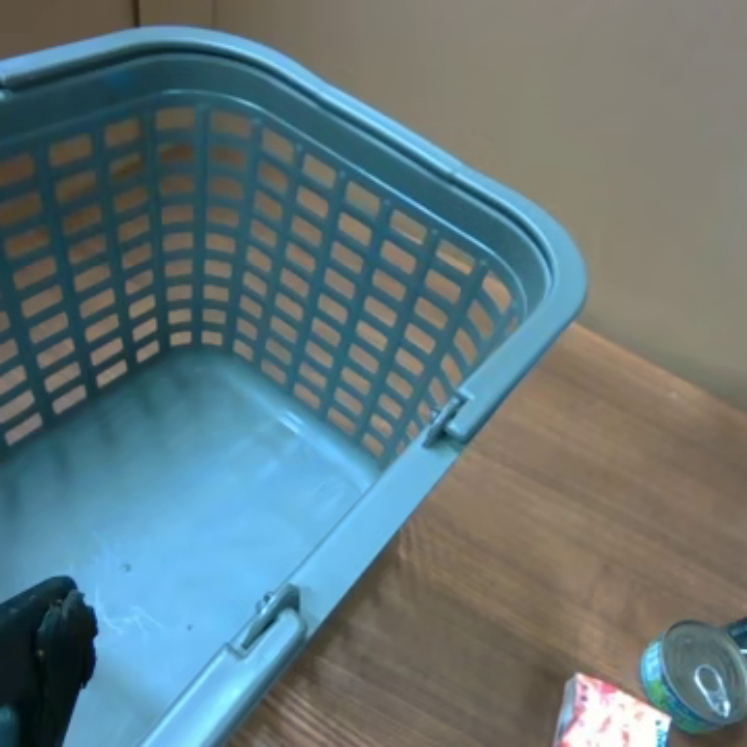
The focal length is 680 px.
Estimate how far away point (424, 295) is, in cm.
42.5
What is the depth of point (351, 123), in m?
0.40
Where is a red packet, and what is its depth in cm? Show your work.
Location: (609, 718)
Edge pixels: (561, 710), (656, 710)
Span in pixels = 656 - 561 = 95 px
Real span ≈ 6.6 cm
Depth = focal length · real span / span in pixels = 680 · 6.6 / 95 = 47.2 cm
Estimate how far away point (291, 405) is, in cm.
54.3
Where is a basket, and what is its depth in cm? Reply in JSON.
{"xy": [167, 310], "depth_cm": 51.2}
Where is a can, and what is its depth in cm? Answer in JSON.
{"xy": [698, 675], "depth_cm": 48.8}
